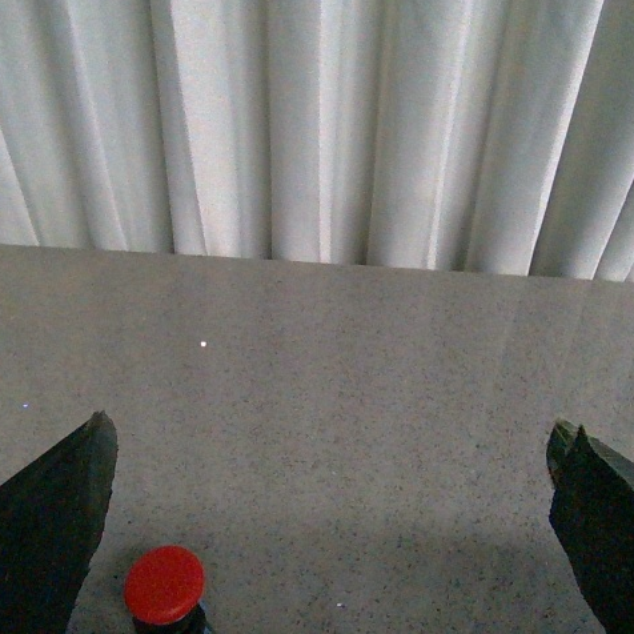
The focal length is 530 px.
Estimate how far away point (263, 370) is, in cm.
51.8
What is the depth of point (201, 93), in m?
0.600
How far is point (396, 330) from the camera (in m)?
0.583
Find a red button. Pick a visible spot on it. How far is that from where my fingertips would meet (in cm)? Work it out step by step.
Where the fingertips would meet: at (325, 434), depth ≈ 10.2 cm
Red button: at (164, 586), depth ≈ 25.1 cm
Ahead = object depth - fingertip depth = 25.1 - 10.2 = 14.9 cm
Right of the fingertips ≈ -6.3 cm
Down from the fingertips ≈ 10.4 cm
Total distance = √(ahead² + right² + down²) = √(14.9² + (-6.3)² + 10.4²) = 19.2 cm
